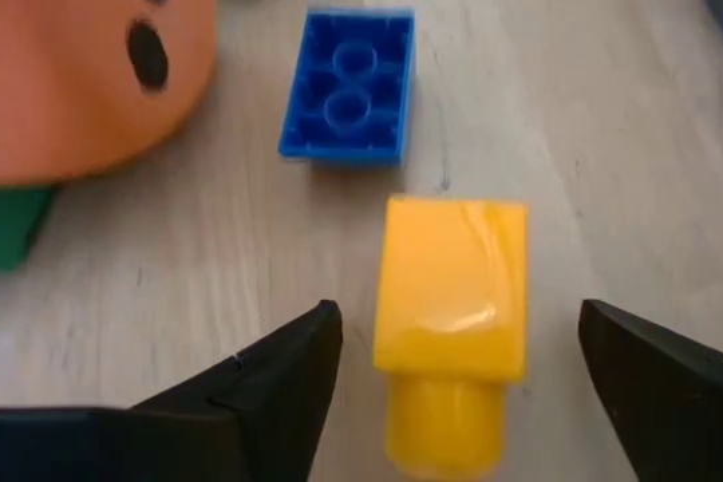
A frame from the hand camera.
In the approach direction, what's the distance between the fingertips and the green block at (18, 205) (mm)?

The along-axis distance from the fingertips to the green block at (18, 205) works out to 24 mm.

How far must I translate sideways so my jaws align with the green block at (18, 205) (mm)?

In the left-right direction, the green block at (18, 205) is displaced from the claw by 125 mm left.

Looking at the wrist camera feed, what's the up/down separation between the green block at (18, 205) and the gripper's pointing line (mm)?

In the wrist camera image, the vertical offset of the green block at (18, 205) from the gripper's pointing line is 22 mm up.

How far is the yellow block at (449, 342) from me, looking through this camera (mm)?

From the viewpoint of this photo, the yellow block at (449, 342) is 87 mm away.

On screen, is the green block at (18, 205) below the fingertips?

No.

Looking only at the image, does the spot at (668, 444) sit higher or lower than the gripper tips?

The spot at (668, 444) is lower in the image.

